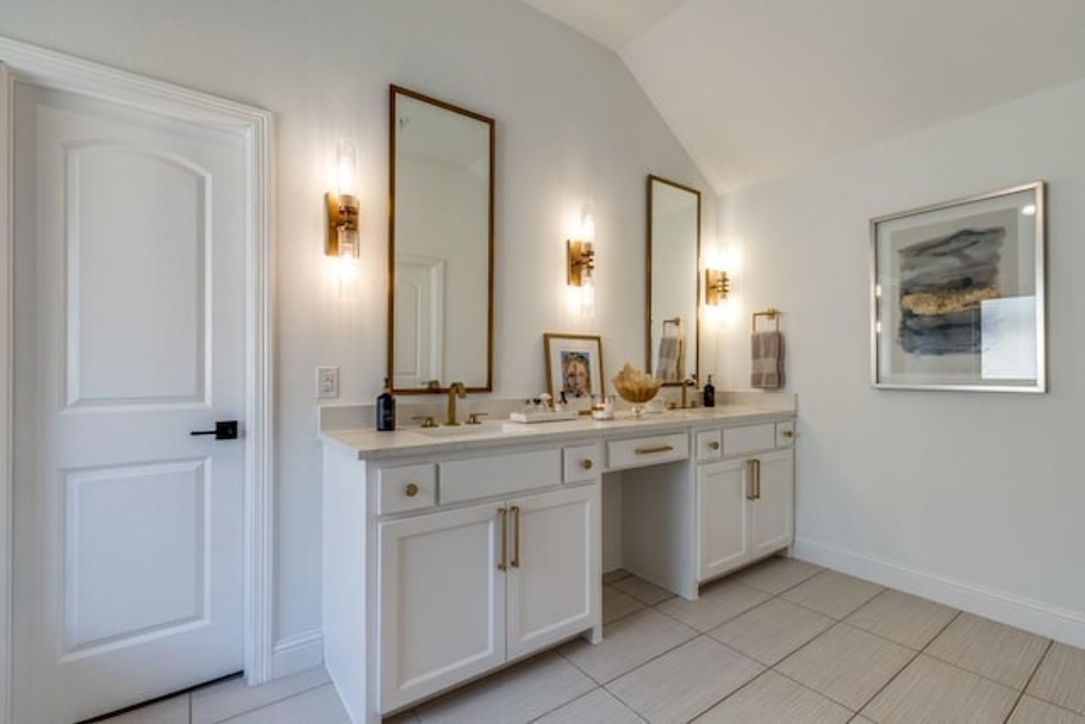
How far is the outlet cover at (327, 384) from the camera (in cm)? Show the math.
Edges: (327, 366), (327, 399)
True size ≈ 13.2 cm
Size in the image = 399 − 366 = 33 px
Focal length ≈ 490 px
Distance = focal length × true size / size in the image = 490 × 13.2 / 33 = 196.0 cm
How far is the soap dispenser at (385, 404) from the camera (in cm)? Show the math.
Edges: (386, 377), (385, 431)
True size ≈ 21.4 cm
Size in the image = √((386 − 385)² + (431 − 377)²) = 54 px
Distance = focal length × true size / size in the image = 490 × 21.4 / 54 = 194.2 cm
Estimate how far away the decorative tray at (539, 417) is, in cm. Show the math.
Edges: (509, 418), (577, 416)
True size ≈ 31.4 cm
Size in the image = √((577 − 509)² + (418 − 416)²) = 68 px
Distance = focal length × true size / size in the image = 490 × 31.4 / 68 = 226.3 cm
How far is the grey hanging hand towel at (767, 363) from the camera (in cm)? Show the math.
Edges: (767, 330), (767, 390)
True size ≈ 37.4 cm
Size in the image = 390 − 330 = 60 px
Distance = focal length × true size / size in the image = 490 × 37.4 / 60 = 305.4 cm
